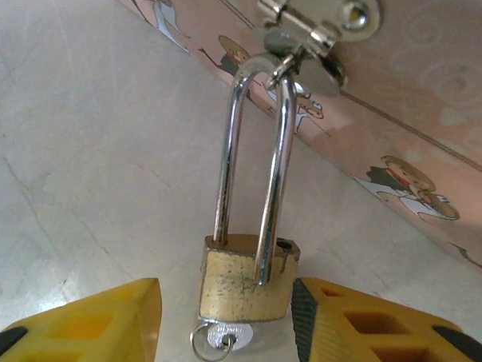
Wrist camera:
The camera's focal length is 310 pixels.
Is the key near (231, 336) at a distance of less than 0.04 meters from the tips of the gripper fingers? Reply YES or NO.
YES.
I want to touch the brass padlock near (246, 284). How should I move, in my own frame?
Right: 0.006 meters, up: 0.003 meters, forward: 0.001 meters.
